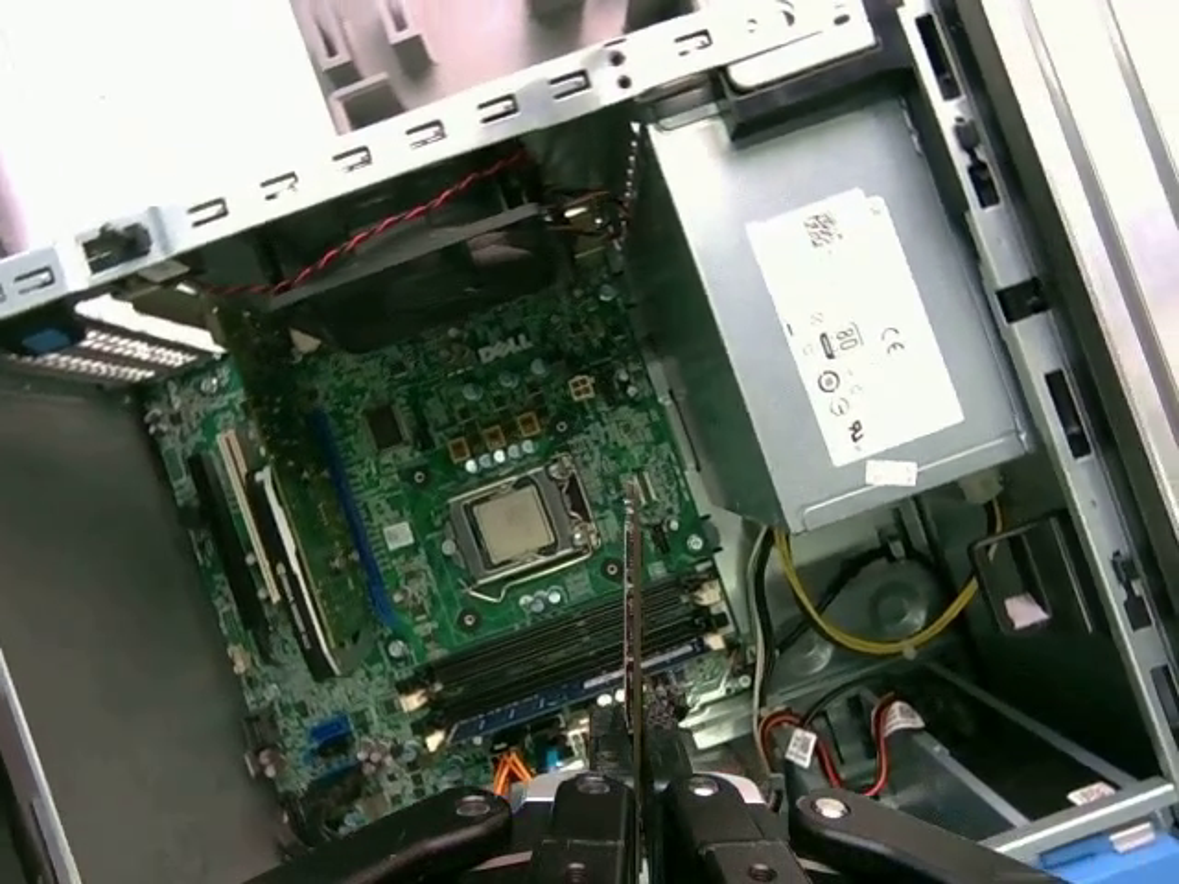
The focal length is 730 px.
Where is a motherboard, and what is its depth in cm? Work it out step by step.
Location: (402, 507)
Opposite edges: (209, 592), (677, 452)
Size in pixels = √((677 − 209)² + (592 − 452)²) = 488 px
True size ≈ 24.3 cm
Depth = focal length × true size / size in pixels = 730 × 24.3 / 488 = 36.4 cm
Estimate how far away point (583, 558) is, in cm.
35.9
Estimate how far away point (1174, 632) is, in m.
0.210
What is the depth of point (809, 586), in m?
0.371
